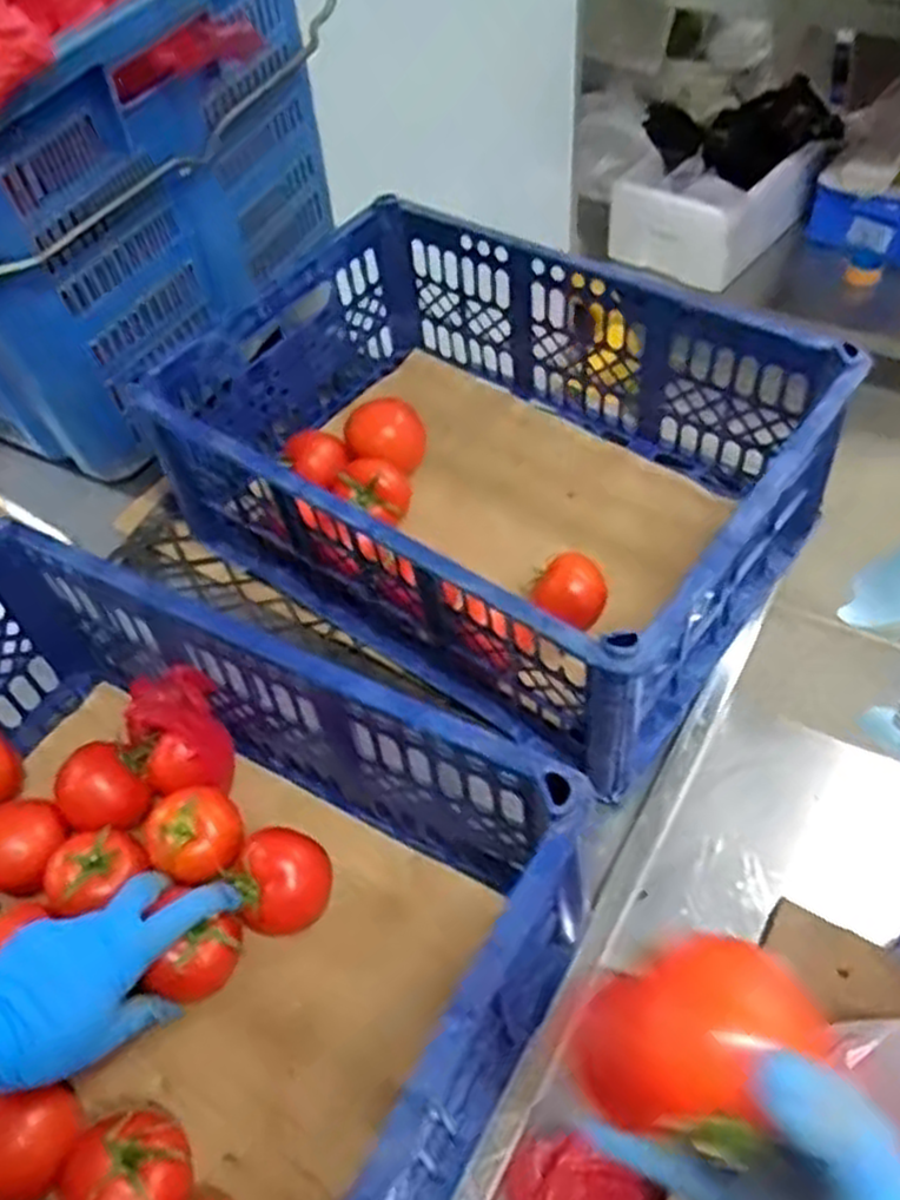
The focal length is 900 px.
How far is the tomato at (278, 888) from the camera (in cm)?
55.9
